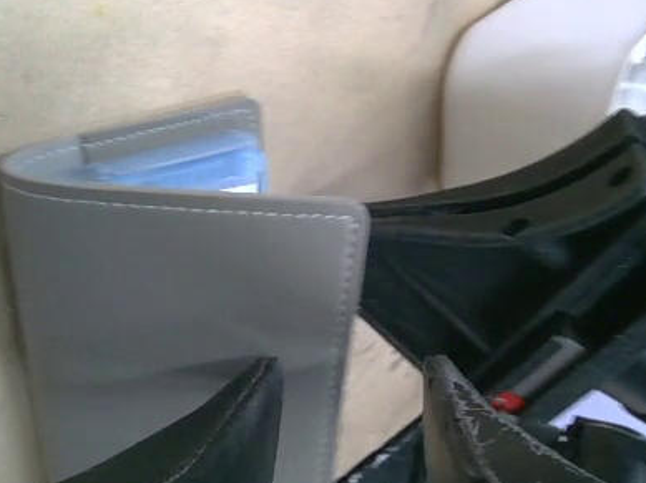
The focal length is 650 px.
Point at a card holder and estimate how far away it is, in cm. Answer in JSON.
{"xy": [163, 273], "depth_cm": 13.0}
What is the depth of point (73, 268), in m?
0.13
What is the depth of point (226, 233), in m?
0.13
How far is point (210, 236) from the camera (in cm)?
12.6
